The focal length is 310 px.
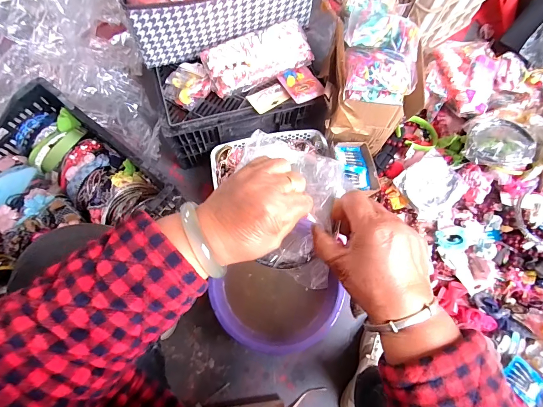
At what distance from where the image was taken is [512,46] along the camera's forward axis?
3.144 feet

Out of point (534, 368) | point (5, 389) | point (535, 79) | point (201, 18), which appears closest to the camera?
point (5, 389)

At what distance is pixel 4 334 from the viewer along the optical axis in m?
0.222

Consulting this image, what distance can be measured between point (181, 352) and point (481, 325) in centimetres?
68.4

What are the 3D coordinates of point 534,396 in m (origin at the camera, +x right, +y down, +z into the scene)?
(0.552, 0.406, 0.656)

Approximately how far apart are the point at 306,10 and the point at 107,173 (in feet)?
1.905

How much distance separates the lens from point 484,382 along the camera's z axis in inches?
8.81

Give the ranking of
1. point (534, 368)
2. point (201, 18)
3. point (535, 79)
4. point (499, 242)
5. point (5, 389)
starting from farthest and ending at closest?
point (535, 79), point (499, 242), point (534, 368), point (201, 18), point (5, 389)

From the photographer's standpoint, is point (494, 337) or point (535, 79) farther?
point (535, 79)

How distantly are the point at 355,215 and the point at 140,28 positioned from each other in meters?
0.582

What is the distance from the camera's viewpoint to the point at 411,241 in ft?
0.864

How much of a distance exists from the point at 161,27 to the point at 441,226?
31.33 inches

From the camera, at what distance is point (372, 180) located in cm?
76.0

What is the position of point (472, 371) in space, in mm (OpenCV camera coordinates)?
(145, 120, 223)

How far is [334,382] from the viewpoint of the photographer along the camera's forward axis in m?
0.695

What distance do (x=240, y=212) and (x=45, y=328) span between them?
0.166m

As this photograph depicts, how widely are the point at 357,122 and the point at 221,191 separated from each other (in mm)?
501

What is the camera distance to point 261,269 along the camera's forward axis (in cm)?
112.3

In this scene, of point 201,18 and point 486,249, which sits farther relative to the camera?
point 486,249

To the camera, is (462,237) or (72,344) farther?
(462,237)

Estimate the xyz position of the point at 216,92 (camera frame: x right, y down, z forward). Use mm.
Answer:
(-121, -247, 686)

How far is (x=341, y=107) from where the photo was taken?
64.9cm

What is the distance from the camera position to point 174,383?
2.281 ft
